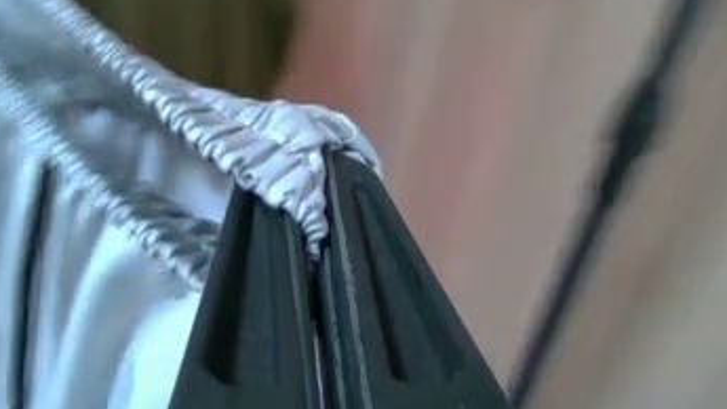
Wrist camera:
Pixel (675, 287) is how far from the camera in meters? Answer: 0.854
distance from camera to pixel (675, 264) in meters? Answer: 0.840
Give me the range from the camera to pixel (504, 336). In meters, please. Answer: 0.953
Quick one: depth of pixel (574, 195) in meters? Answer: 0.826
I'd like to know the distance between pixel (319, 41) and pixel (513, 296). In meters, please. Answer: 0.406
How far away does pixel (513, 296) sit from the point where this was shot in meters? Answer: 0.918
